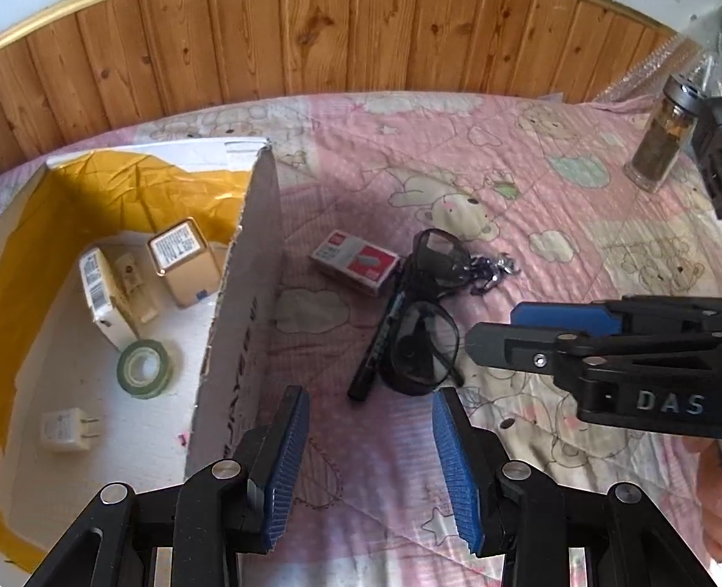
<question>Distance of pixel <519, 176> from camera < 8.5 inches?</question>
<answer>no</answer>
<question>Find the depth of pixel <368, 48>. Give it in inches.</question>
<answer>18.2</answer>
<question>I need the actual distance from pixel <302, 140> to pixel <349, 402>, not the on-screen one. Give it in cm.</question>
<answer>31.7</answer>
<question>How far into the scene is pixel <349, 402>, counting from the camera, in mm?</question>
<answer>268</answer>
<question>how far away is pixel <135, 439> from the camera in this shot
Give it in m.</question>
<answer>0.238</answer>
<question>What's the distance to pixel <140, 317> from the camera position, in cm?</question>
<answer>28.8</answer>
